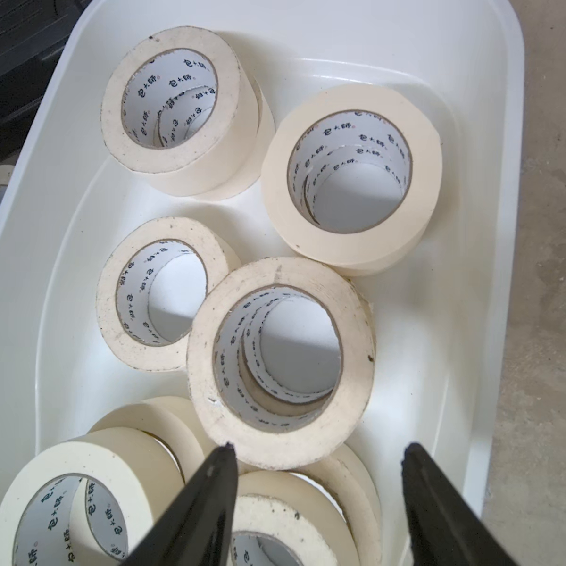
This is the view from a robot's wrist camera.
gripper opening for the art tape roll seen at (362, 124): 11.4cm
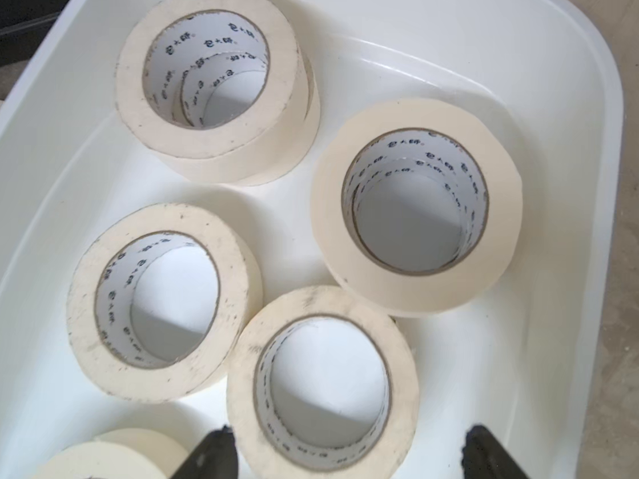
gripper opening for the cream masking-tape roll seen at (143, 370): 11.4cm
